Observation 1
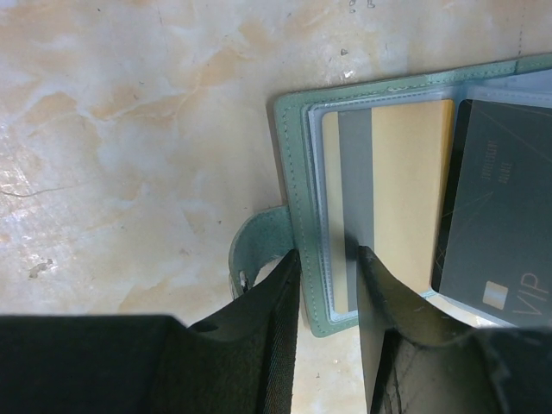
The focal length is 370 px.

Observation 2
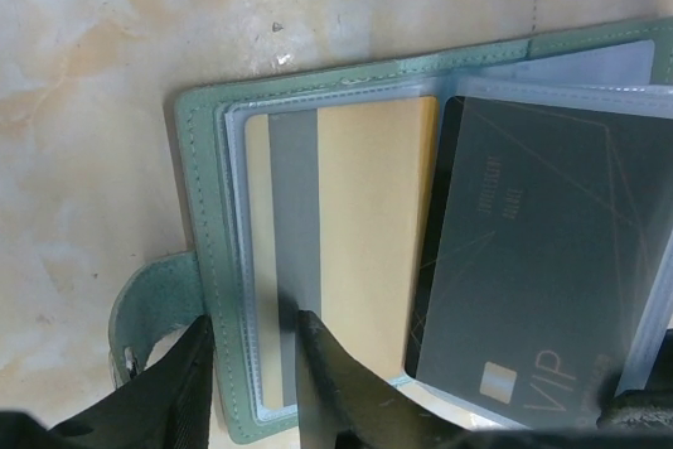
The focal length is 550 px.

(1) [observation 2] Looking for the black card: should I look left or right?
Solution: Right
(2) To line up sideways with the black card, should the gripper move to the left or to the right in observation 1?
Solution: Right
